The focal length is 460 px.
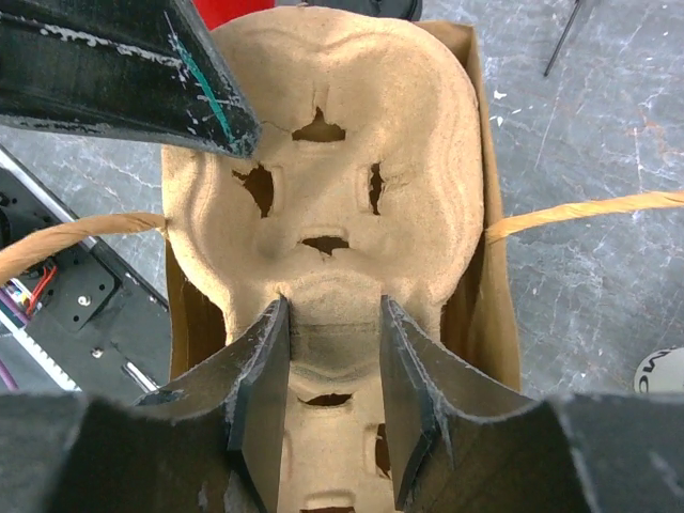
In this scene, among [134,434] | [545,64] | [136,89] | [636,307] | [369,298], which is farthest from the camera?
[545,64]

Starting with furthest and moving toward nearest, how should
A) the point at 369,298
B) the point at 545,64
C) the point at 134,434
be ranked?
the point at 545,64 > the point at 369,298 > the point at 134,434

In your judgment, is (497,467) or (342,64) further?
(342,64)

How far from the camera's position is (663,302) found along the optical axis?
388mm

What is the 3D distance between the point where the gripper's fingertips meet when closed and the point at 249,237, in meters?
0.048

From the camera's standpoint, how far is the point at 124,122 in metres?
0.128

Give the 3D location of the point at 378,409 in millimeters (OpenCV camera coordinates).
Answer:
(14, 58, 174)

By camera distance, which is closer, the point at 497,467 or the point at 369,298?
the point at 497,467

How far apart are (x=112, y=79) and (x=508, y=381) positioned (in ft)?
0.483

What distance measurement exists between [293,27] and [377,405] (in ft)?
0.453

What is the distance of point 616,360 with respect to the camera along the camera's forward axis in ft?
1.271

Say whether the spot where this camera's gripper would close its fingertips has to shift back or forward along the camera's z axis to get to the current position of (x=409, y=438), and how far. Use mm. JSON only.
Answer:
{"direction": "back", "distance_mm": 68}

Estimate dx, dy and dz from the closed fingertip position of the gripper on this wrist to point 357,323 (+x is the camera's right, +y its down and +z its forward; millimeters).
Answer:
(7, 5, 3)

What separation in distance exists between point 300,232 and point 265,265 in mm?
27

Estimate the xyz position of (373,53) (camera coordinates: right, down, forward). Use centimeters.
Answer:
(1.1, -7.0, 15.9)

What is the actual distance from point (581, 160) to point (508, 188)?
0.069 m

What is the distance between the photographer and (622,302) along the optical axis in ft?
1.287

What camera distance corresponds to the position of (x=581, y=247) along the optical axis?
40.2cm

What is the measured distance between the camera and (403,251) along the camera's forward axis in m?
0.170

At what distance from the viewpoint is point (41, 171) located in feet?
1.607

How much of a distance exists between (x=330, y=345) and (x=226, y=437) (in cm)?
9.1

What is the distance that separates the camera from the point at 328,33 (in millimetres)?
158

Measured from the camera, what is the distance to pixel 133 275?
0.460 m

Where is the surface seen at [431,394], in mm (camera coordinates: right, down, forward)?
(15, 23, 76)

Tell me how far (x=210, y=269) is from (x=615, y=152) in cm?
40.0

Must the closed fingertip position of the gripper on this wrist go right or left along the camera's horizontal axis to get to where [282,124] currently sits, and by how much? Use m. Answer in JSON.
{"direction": "left", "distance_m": 0.021}

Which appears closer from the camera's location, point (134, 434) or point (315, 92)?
point (134, 434)
